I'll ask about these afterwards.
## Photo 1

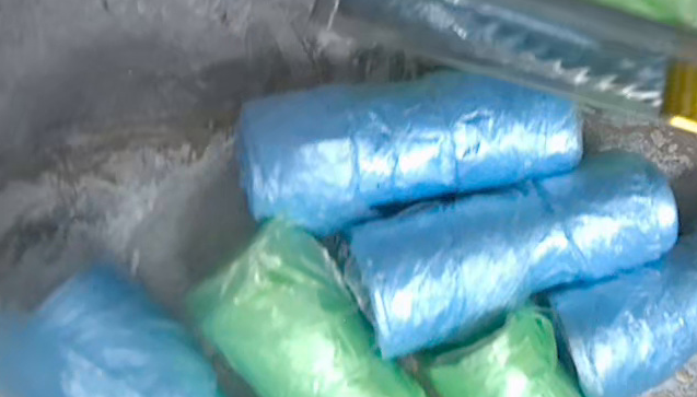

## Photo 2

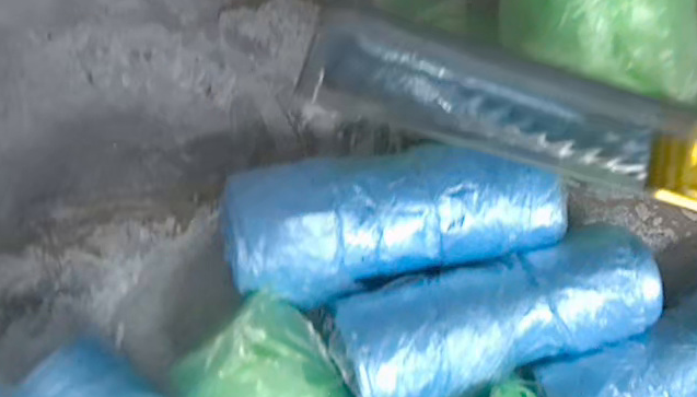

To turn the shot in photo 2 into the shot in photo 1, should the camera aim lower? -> yes
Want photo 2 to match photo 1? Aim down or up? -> down
